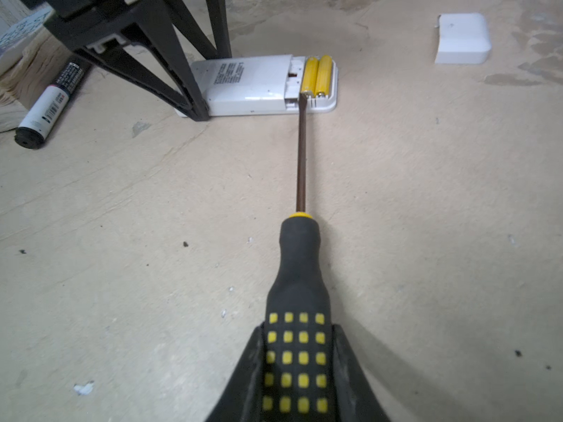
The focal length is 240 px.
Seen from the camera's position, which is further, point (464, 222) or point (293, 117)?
point (293, 117)

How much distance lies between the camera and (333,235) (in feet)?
0.409

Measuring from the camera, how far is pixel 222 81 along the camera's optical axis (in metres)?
0.184

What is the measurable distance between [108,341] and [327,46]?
255 mm

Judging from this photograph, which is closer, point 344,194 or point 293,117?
point 344,194

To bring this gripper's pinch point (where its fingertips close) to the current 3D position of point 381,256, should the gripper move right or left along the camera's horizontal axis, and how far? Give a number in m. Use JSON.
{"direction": "right", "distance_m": 0.044}

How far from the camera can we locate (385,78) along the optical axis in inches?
7.02

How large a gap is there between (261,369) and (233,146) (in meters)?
0.137

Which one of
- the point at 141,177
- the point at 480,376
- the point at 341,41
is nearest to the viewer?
the point at 480,376

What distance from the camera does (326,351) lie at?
7.4cm

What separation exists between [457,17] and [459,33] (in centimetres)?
2.5

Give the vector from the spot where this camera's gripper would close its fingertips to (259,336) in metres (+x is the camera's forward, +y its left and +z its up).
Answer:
(-0.016, 0.012, 0.011)

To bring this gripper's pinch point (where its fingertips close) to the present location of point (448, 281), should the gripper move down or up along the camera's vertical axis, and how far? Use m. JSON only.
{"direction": "up", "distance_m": 0.020}

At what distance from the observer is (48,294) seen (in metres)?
0.141

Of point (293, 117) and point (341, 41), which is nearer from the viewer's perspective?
point (293, 117)

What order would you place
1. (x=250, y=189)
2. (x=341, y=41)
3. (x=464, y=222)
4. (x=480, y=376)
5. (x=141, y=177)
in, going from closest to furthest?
1. (x=480, y=376)
2. (x=464, y=222)
3. (x=250, y=189)
4. (x=141, y=177)
5. (x=341, y=41)

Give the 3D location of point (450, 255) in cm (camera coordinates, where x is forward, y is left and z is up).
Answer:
(10.7, -8.0, -2.0)

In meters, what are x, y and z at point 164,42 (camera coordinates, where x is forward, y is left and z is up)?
(0.132, 0.063, 0.086)

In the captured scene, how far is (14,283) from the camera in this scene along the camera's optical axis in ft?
0.490

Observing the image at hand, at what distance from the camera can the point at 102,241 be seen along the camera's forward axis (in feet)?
0.499

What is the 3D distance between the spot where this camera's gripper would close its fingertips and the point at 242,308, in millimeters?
32

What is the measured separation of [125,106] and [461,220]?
0.903 feet

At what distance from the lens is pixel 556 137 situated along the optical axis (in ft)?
0.414

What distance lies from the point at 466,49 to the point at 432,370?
0.200m

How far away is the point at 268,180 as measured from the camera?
15.1 centimetres

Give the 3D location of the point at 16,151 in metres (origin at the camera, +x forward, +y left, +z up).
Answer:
(0.220, 0.228, 0.048)

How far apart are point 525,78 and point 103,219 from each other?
0.297 metres
